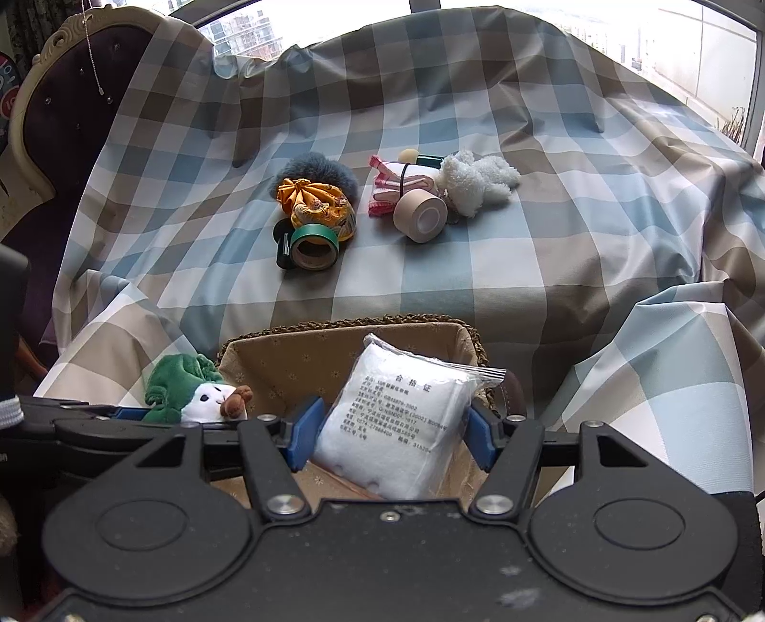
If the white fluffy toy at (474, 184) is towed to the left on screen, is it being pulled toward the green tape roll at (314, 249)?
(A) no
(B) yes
B
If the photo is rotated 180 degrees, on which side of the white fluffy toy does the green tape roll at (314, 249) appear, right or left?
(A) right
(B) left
A
